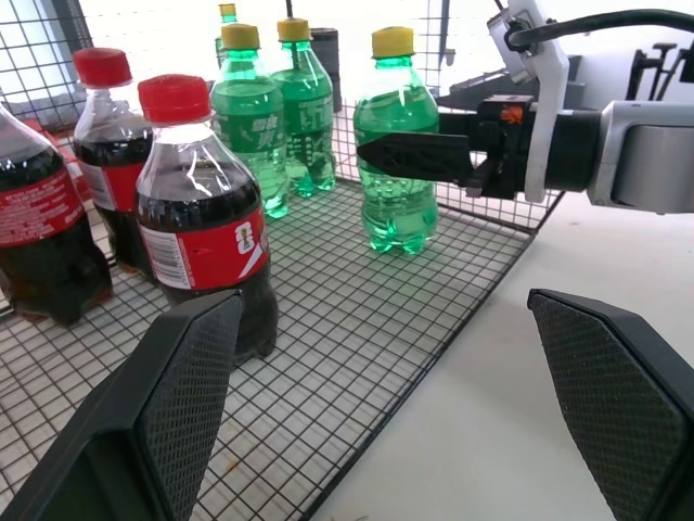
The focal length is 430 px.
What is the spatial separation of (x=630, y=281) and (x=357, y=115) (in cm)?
22.9

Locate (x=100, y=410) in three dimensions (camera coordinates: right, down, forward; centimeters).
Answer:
(-3.4, 2.1, 5.9)

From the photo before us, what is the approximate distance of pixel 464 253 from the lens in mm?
347

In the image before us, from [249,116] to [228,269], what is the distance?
170 millimetres

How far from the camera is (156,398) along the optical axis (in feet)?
0.20

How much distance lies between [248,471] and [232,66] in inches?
11.37

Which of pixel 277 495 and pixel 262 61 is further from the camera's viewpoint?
pixel 262 61

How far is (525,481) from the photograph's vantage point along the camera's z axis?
0.628 ft

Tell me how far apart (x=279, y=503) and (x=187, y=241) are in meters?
0.12

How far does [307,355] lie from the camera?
0.26m

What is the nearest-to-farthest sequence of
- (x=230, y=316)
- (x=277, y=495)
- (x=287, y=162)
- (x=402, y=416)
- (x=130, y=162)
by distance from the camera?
1. (x=230, y=316)
2. (x=277, y=495)
3. (x=402, y=416)
4. (x=130, y=162)
5. (x=287, y=162)

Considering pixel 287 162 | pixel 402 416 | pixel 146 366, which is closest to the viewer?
pixel 146 366

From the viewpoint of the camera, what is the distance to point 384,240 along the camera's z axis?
0.34 m

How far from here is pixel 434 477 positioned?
0.642ft

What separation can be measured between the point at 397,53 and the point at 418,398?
211 mm

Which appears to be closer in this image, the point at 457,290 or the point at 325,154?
the point at 457,290

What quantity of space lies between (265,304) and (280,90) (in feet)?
0.65

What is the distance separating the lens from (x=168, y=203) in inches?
7.59

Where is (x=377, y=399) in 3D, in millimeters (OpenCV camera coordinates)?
(18, 74, 232)

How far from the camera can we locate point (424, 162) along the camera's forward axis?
0.27 meters

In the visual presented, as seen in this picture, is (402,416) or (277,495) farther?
(402,416)

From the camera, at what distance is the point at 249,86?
0.33 m

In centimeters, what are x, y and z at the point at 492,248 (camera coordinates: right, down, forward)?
(12.1, -1.3, 35.1)
